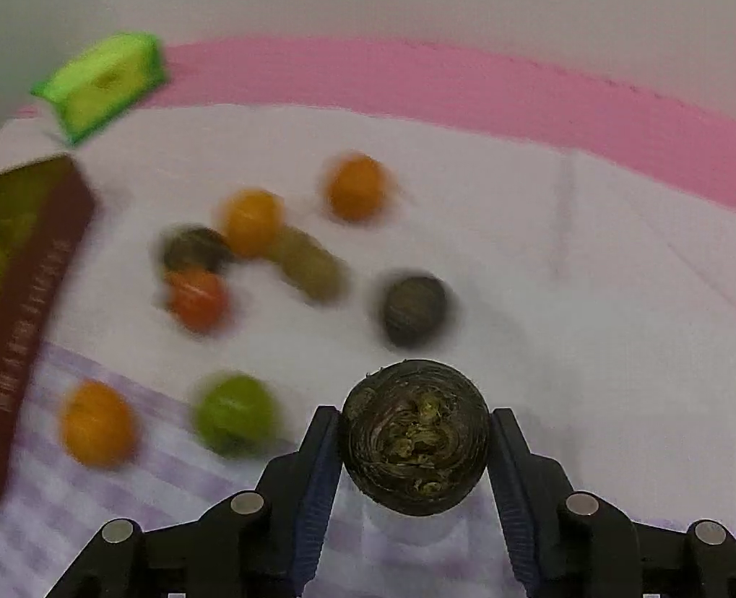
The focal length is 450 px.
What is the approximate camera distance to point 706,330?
7.84 inches

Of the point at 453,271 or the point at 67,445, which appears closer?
the point at 67,445

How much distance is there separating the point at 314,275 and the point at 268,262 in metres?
0.044

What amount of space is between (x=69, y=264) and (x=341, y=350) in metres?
0.206

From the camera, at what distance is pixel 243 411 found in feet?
0.540

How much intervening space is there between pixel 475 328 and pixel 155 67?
16.56 inches

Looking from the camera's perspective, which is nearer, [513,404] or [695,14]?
[513,404]

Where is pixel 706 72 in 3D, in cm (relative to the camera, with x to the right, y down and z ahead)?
(32.5, -22.8, 30.1)

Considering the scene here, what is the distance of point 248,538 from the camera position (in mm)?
71

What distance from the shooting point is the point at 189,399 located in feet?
0.659

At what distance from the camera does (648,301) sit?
213 millimetres

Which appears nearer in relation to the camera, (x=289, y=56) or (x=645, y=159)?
(x=645, y=159)

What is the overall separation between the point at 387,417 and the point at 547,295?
151 millimetres

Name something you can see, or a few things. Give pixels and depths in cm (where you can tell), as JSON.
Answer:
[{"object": "tin", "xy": [22, 321]}, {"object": "dark fruit", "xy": [416, 440], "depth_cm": 9.8}]

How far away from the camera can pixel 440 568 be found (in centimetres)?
15.1

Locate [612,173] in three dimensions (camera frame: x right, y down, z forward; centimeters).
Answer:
(17.3, -9.1, 27.5)

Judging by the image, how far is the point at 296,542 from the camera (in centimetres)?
7.0

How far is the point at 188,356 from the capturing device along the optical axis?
0.215 metres
